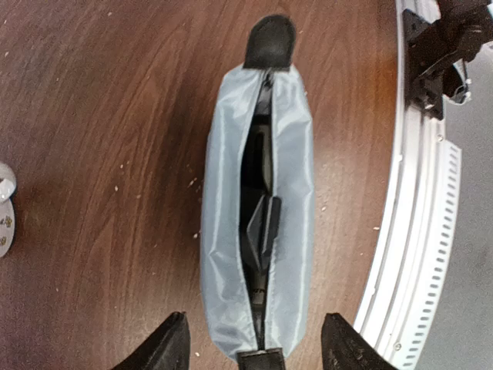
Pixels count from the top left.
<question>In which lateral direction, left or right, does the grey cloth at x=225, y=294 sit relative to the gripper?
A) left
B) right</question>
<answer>A)</answer>
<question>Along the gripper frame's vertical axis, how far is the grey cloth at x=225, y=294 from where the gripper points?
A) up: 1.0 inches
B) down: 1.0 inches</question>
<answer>B)</answer>
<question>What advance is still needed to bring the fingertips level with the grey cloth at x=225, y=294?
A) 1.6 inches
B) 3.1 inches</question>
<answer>A)</answer>
